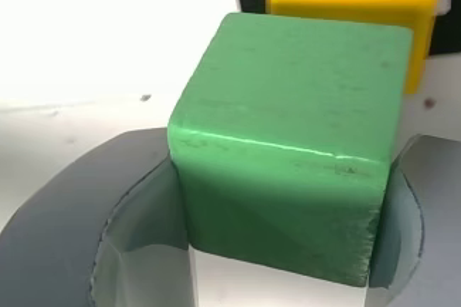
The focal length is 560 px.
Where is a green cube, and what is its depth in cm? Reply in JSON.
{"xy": [282, 124], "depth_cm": 9.8}
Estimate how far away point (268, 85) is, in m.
0.105
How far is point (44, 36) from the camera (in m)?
0.257
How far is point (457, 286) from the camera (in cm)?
7.0
